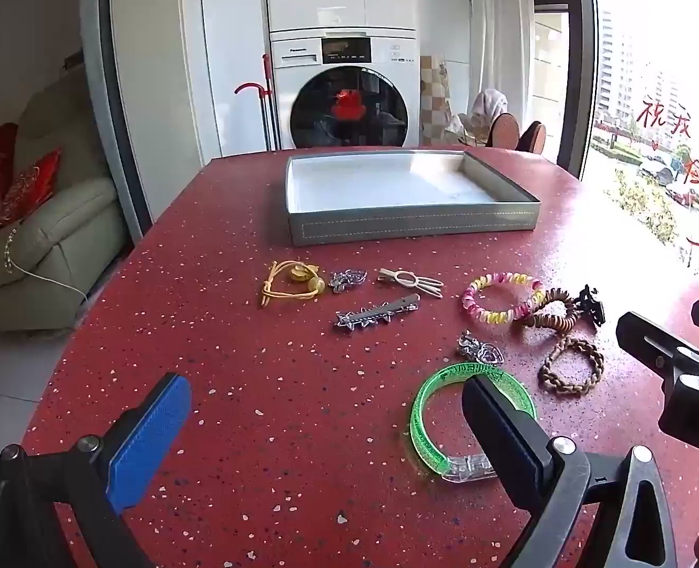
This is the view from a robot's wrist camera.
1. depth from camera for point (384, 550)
I'd estimate 0.112 metres.
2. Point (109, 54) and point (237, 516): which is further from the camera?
Point (109, 54) is more distant.
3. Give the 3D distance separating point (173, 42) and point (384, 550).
Roughly 1.193 metres in a straight line.
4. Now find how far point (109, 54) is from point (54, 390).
They're about 1.120 metres apart.
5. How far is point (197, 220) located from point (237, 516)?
I'd say 0.351 metres.
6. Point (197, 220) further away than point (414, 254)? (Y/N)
Y
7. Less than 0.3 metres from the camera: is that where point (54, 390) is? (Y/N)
Y
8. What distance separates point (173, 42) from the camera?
It's about 0.690 metres away.
